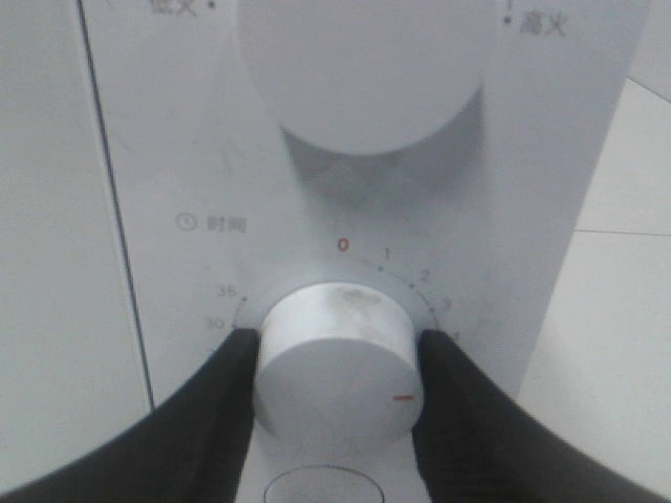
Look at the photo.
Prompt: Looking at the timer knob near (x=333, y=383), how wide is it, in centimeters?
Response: 3.2 cm

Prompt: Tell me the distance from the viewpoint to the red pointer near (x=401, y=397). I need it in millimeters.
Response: 106 mm

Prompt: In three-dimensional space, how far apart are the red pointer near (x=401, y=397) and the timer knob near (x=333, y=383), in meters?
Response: 0.014 m

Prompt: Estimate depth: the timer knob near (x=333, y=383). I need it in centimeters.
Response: 10.5 cm

